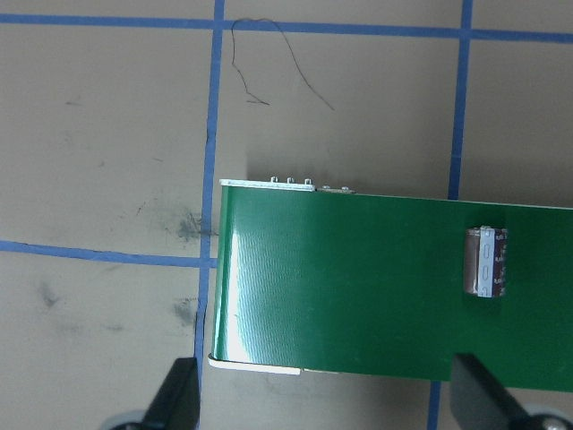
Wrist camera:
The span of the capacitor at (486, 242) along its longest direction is 5.6 centimetres.
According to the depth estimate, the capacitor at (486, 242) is 32.6 centimetres from the camera.
